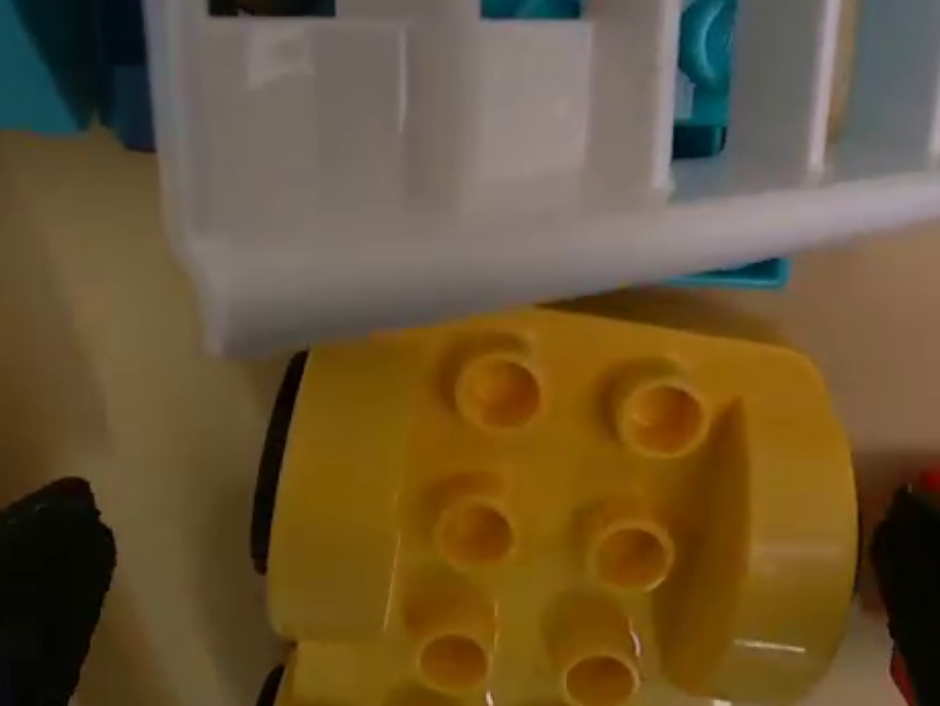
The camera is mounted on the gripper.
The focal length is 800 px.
What's the left-right and up-down distance between where the gripper is pointing and the yellow block?
right by 0.6 centimetres / up by 0.9 centimetres
